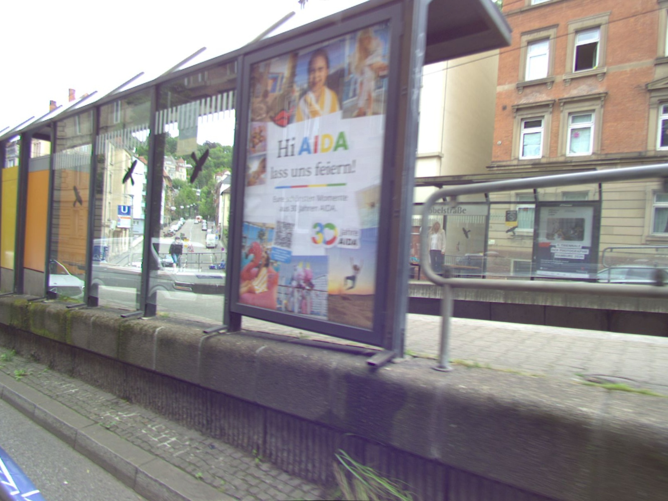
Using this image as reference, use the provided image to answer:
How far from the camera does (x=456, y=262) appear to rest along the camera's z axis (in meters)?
2.06

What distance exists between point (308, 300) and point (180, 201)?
274 inches

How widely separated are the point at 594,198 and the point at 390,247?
92cm

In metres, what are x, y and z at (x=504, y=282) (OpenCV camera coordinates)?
(0.78, 0.14, 1.92)

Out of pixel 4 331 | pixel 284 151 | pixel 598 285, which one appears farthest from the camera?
pixel 4 331

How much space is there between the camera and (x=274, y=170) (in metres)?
2.80

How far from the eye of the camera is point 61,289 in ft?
17.8

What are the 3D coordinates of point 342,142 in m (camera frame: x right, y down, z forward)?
(0.05, -0.62, 2.48)

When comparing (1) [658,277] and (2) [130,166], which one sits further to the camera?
(2) [130,166]

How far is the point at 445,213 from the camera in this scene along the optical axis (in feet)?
6.89

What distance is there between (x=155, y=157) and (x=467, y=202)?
291 cm

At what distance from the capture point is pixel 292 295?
554 inches

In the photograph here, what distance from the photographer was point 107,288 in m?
7.89

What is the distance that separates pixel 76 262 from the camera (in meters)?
4.99

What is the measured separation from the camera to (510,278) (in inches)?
74.5

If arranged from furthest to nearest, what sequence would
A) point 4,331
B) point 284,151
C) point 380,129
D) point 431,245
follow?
1. point 4,331
2. point 284,151
3. point 380,129
4. point 431,245

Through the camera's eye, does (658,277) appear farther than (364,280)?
No

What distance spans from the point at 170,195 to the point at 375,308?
29.1 feet

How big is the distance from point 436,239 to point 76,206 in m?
5.26

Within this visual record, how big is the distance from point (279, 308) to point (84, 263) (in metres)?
9.84

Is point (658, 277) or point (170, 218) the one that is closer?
point (658, 277)

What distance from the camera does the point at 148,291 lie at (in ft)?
22.6

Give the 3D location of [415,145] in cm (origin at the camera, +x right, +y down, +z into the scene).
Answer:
(42, -53, 218)
